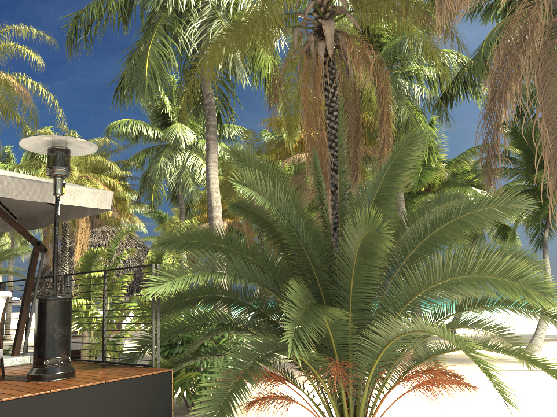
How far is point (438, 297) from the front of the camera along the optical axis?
5.50 meters

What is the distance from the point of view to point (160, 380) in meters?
4.68

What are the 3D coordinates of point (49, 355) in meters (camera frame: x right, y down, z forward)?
(-1.97, 1.27, 4.44)

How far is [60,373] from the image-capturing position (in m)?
4.42

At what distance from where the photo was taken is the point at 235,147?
6509 millimetres

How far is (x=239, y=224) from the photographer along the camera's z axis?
118 ft

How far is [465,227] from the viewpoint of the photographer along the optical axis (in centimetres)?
574

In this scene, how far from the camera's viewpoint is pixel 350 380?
19.9 feet

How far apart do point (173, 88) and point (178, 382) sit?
78.6 feet

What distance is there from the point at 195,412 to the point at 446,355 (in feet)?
61.7

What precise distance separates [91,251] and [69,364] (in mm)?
9609

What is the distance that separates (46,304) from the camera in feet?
14.8

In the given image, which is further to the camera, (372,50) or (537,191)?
(537,191)

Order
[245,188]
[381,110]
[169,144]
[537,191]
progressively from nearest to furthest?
[245,188] < [381,110] < [537,191] < [169,144]

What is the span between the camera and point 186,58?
648 inches

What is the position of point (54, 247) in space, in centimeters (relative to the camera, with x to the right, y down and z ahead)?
(-207, 36, 472)

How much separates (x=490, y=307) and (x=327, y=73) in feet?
16.6

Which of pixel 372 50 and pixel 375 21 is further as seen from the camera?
pixel 375 21

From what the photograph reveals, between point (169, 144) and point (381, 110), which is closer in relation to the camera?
point (381, 110)

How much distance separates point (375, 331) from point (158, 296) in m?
2.51

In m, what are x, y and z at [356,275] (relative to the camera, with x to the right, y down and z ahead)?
(0.84, 0.72, 5.57)

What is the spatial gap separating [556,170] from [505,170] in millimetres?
23264

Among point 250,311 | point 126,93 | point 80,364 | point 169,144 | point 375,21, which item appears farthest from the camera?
point 169,144
